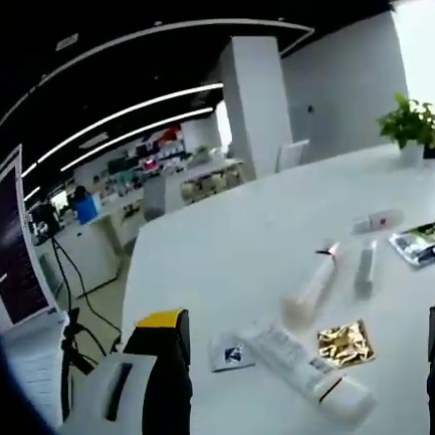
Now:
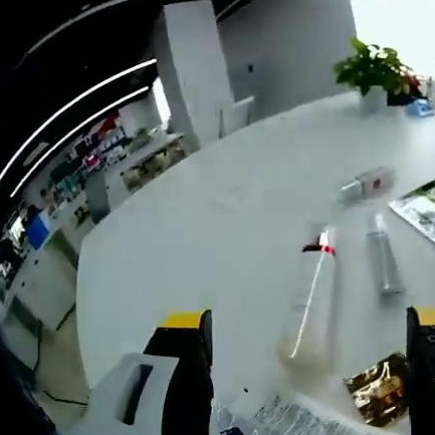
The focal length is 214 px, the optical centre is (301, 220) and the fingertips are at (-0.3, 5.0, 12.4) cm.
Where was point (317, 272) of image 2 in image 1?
[319, 266]
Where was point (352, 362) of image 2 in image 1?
[326, 322]
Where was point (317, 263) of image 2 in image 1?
[323, 263]
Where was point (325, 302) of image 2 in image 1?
[320, 287]
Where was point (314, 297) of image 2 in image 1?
[315, 281]
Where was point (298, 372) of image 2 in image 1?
[291, 318]
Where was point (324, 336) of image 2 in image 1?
[314, 305]
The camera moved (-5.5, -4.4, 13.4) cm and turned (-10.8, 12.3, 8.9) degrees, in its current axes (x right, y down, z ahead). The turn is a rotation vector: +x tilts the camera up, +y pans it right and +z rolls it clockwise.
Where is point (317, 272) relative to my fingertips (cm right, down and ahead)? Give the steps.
In image 1: (319, 266)
Lens distortion: small
With the camera's turn undone = (319, 266) rotated by (10.8, -12.3, -8.9) degrees = (277, 225)
Parallax in y = 225 - 272 = -47 px
Pixels from centre = 225 - 220 = 5 px
Depth = (focal length * move down - pixels from centre * move ahead) / parallax = (214 * (-4.4) - 5 * 13.4) / (-47) = (-941.6 - 67) / (-47) = -1008.6 / (-47) = 21.5 cm
Right of the camera ~ 1.7 cm
Down from the camera ~ 5.4 cm
From the fingertips = (right, down, depth) - fingertips = (1.7, 5.4, 21.5) - (-0.3, 5.0, 12.4) = (2.0, 0.4, 9.1) cm
Would the fingertips close on that exact spot? no
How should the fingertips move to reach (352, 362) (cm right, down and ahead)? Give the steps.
In image 1: (326, 322)
Lens distortion: too large to triangulate
Depth by eye ~ 15.9 cm
Right of the camera ~ 4.6 cm
Down from the camera ~ 12.9 cm
From the fingertips = (right, down, depth) - fingertips = (4.6, 12.9, 15.9) - (-0.3, 5.0, 12.4) = (4.9, 7.9, 3.5) cm
Would the fingertips close on that exact spot? no
